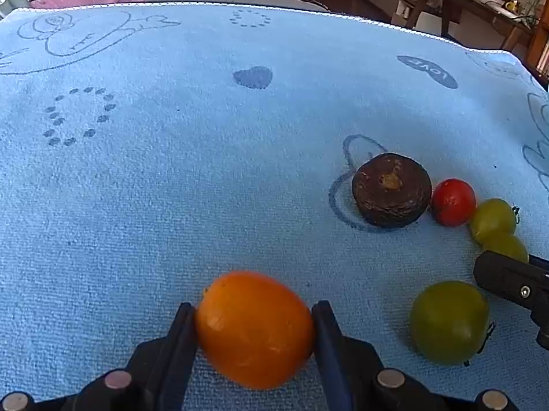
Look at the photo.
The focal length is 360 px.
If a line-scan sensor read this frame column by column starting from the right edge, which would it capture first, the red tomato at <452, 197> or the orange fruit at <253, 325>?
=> the red tomato
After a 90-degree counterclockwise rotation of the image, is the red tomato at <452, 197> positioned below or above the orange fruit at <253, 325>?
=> above
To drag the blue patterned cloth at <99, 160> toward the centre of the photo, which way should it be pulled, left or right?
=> right
